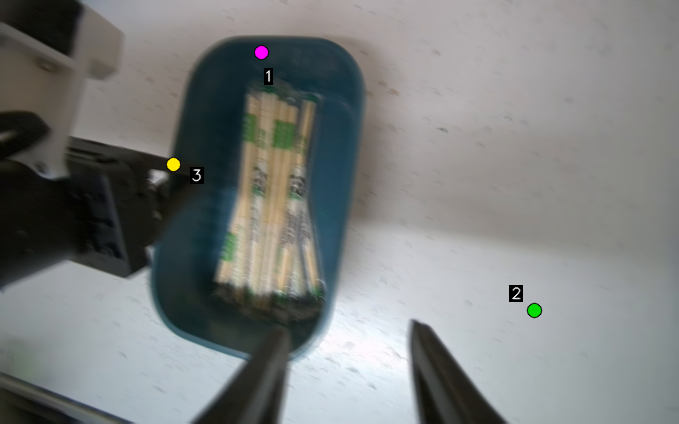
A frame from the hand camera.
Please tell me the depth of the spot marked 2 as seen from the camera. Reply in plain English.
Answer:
The depth at the spot marked 2 is 20.4 cm.
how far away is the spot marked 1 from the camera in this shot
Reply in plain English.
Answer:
The camera sees the spot marked 1 at a depth of 21.3 cm.
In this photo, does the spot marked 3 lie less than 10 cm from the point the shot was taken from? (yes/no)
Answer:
No.
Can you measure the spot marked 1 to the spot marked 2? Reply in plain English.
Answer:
The segment joining the spot marked 1 and the spot marked 2 has a length of 31.9 cm.
